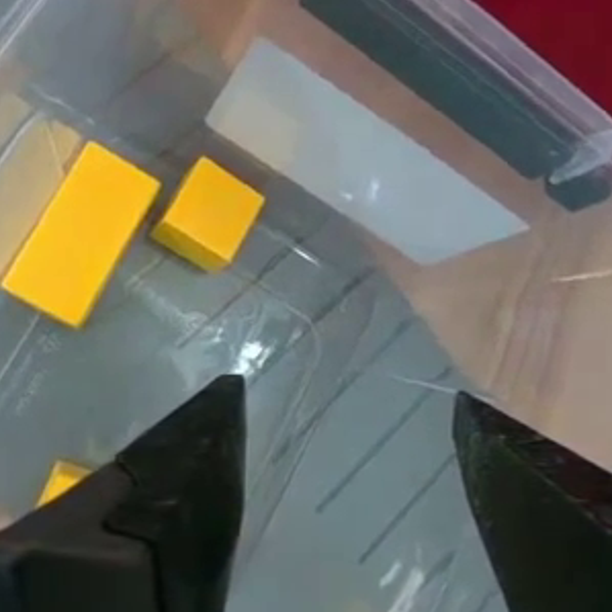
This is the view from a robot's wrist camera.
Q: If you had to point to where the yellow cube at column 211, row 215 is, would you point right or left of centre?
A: left
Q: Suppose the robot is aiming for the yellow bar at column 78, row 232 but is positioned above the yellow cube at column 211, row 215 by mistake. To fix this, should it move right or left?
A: left
